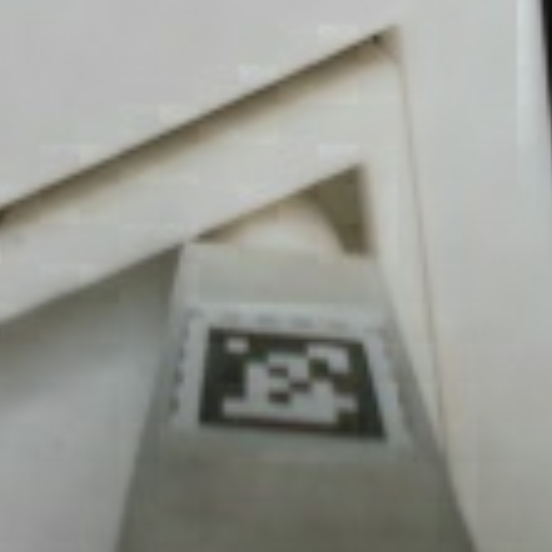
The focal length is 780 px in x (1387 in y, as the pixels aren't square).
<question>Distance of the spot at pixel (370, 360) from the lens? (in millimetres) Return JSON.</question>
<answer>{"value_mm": 96}</answer>
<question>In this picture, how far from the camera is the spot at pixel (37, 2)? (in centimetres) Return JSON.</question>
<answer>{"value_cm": 11.3}</answer>
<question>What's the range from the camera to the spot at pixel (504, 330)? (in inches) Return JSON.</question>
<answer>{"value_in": 4.8}</answer>
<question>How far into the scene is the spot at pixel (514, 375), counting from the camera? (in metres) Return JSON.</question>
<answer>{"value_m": 0.122}</answer>
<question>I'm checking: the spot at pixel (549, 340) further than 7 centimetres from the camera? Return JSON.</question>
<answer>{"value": true}</answer>
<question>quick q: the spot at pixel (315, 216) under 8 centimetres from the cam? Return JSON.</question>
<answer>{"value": false}</answer>
